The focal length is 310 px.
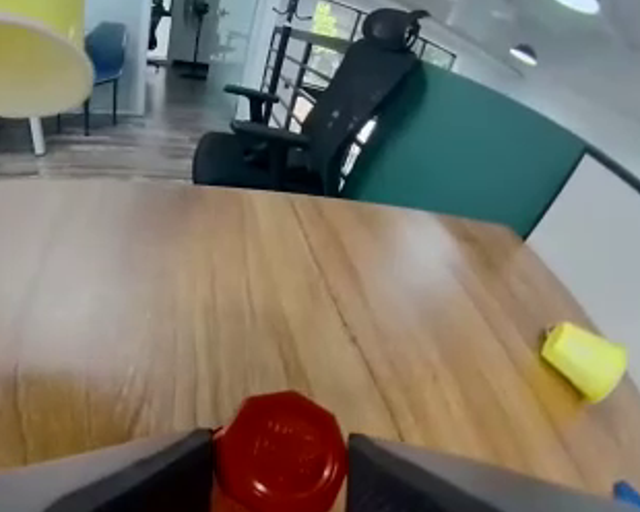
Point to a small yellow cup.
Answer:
[585,362]

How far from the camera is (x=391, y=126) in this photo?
101.1 centimetres

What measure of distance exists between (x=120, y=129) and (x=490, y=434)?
2817 mm

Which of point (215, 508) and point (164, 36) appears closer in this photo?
point (215, 508)

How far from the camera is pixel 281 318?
0.239m

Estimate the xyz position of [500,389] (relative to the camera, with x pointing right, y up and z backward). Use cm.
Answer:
(17.2, -12.0, -25.9)

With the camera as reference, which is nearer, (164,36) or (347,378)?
(347,378)

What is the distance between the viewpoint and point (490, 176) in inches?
26.66

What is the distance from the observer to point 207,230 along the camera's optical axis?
29.2cm

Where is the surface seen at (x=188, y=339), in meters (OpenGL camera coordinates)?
(-0.090, -0.057, -0.196)

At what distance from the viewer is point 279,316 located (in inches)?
9.48

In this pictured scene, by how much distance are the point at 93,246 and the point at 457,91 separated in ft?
2.977

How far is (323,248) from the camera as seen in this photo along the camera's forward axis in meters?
0.330

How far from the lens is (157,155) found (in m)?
1.955

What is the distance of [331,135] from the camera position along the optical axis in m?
1.108

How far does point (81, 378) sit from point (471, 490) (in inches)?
7.95

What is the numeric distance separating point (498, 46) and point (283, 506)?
21.893ft

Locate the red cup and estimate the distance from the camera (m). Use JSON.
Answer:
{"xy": [275, 477], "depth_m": 0.078}

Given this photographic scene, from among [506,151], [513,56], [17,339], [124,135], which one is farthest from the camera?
[513,56]
